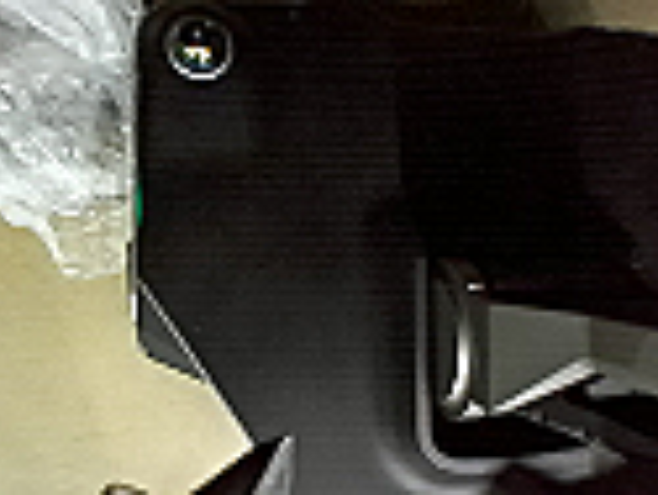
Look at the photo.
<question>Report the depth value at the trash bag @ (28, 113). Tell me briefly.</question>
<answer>The trash bag @ (28, 113) lies at roughly 512 mm from the camera.</answer>
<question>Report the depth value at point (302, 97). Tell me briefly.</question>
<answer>Point (302, 97) lies at roughly 404 mm from the camera.</answer>
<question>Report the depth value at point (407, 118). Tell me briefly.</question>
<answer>Point (407, 118) lies at roughly 435 mm from the camera.</answer>
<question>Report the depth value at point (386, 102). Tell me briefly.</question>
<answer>Point (386, 102) lies at roughly 410 mm from the camera.</answer>
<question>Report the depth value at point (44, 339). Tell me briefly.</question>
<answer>Point (44, 339) lies at roughly 686 mm from the camera.</answer>
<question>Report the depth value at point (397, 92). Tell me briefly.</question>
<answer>Point (397, 92) lies at roughly 434 mm from the camera.</answer>
